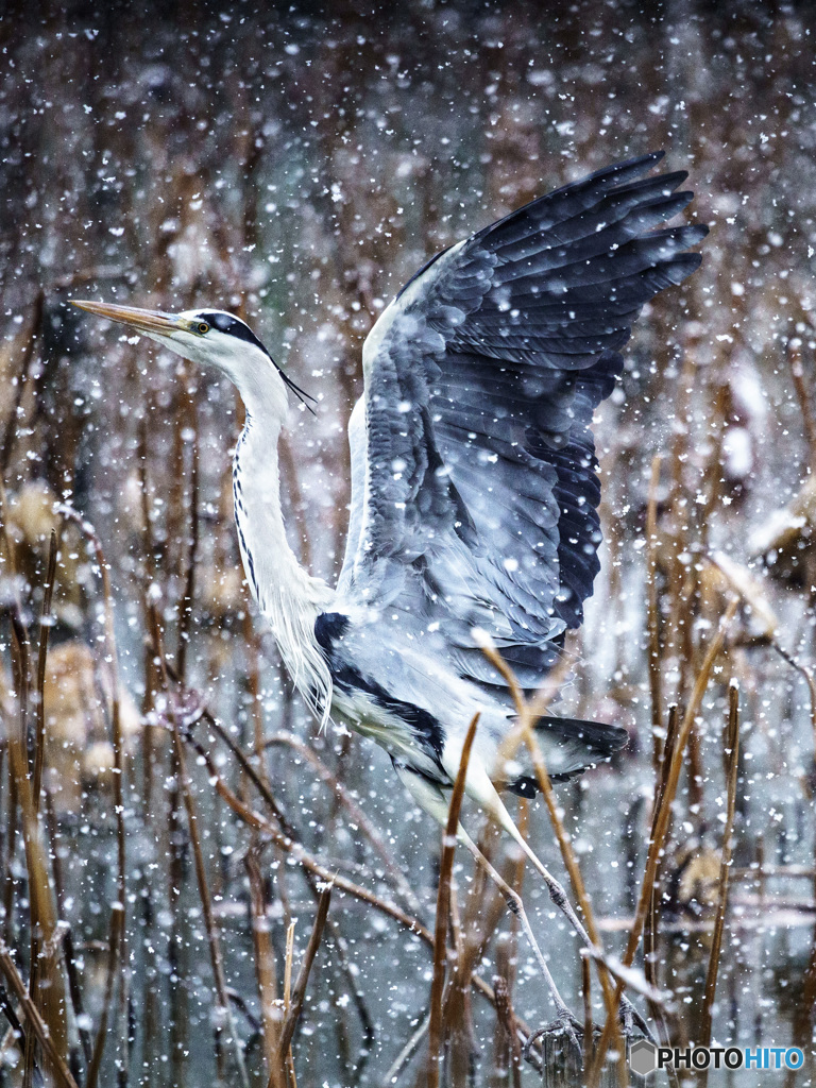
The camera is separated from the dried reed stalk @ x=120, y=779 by 172cm.
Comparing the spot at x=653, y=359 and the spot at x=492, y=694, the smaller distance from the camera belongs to the spot at x=492, y=694.
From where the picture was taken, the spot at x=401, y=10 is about 214cm away.
